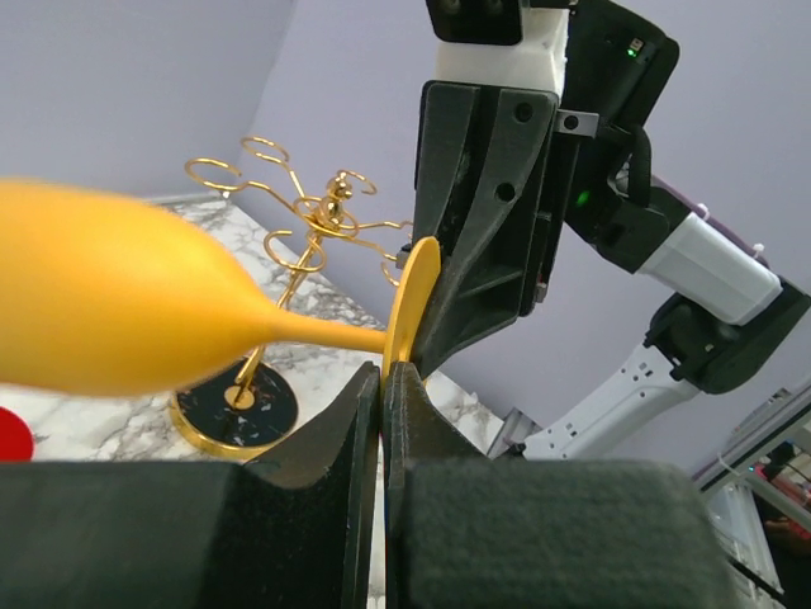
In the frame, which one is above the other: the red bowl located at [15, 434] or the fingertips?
The fingertips.
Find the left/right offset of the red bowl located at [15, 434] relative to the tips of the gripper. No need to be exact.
25 cm left.
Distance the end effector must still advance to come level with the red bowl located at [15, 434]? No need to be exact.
6 cm.
